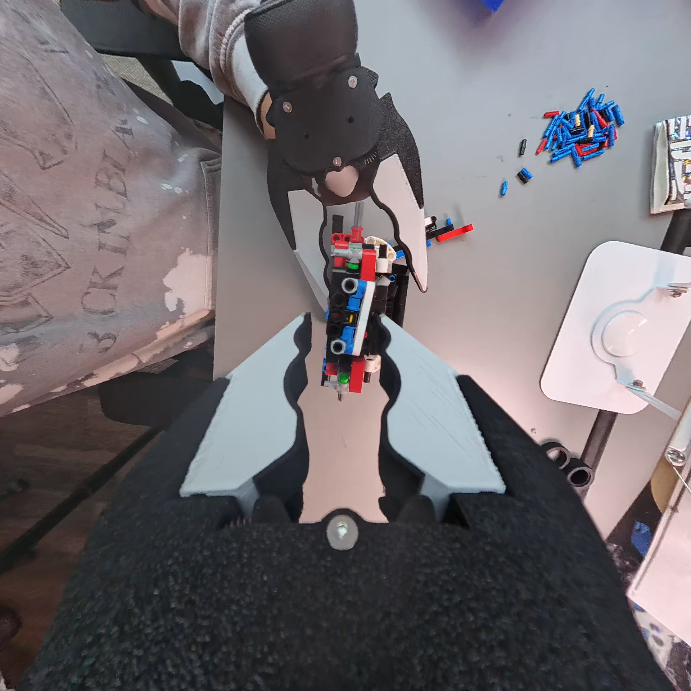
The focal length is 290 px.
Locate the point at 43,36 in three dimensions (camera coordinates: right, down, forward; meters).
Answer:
(-0.230, -0.234, 0.220)

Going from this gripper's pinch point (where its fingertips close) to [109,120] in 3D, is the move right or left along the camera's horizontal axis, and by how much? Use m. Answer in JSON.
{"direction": "left", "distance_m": 0.216}

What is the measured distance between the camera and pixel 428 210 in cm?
37.2

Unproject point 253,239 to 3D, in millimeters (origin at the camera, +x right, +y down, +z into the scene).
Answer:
(-120, -140, 381)

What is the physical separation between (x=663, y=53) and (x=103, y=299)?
2.199ft

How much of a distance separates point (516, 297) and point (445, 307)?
9.9 centimetres

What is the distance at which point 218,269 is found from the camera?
1.277 feet

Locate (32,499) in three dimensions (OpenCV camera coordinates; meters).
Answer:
(-1.455, 0.717, 1.348)

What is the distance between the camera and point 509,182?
36.4cm

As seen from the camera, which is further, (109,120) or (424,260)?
(109,120)

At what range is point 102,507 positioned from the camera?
4.440 ft

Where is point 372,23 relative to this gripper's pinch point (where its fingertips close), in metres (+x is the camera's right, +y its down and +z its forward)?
(0.030, -0.347, 0.173)

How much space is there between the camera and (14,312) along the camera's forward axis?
0.231m

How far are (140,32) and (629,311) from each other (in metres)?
0.745

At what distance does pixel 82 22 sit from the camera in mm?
374

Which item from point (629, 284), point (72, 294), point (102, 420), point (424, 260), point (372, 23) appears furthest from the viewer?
point (102, 420)

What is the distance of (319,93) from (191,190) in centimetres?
23.9

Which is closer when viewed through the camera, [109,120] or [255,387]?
[255,387]

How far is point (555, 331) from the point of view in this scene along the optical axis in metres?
0.409

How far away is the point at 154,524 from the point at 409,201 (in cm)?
22.4

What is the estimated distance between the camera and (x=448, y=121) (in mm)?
348

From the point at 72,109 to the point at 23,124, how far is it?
44 millimetres

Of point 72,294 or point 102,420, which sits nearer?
point 72,294

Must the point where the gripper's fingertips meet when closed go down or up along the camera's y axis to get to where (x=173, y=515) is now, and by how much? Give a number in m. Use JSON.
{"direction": "down", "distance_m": 0.048}

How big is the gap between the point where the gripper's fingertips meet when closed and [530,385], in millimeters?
396

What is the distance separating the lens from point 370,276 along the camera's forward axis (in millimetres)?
166

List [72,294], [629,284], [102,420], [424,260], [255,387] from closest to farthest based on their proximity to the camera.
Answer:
[255,387], [424,260], [72,294], [629,284], [102,420]
